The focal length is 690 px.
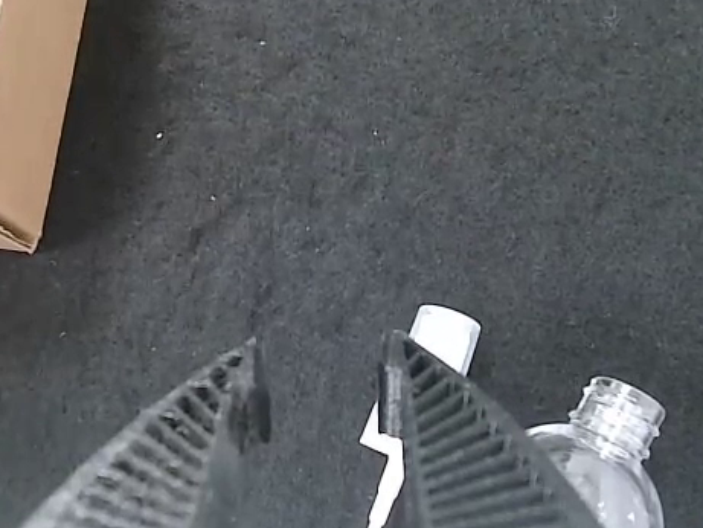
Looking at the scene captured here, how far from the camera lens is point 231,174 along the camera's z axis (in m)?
0.22

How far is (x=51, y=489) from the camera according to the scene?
0.633ft

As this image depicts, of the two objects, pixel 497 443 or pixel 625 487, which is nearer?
pixel 497 443

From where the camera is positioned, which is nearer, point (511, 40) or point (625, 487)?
point (625, 487)

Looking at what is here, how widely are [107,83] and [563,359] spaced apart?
0.17 m

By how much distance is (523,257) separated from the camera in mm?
210

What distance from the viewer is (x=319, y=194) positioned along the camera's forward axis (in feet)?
0.71

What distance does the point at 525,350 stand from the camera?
0.664 feet

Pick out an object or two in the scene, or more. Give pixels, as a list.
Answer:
- bare bottle (610,472)

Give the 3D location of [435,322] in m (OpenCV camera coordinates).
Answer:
(0.023, 0.016, 0.188)

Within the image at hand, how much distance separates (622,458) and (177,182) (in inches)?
5.85

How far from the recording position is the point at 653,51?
227 mm

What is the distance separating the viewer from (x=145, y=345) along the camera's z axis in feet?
0.67

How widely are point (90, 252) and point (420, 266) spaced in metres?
0.10

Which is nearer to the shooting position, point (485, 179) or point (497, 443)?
point (497, 443)

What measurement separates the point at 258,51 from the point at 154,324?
96 millimetres

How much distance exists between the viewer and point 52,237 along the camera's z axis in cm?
21.3

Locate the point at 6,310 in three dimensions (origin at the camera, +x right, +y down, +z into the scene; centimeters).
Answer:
(-10.5, 1.4, 20.7)
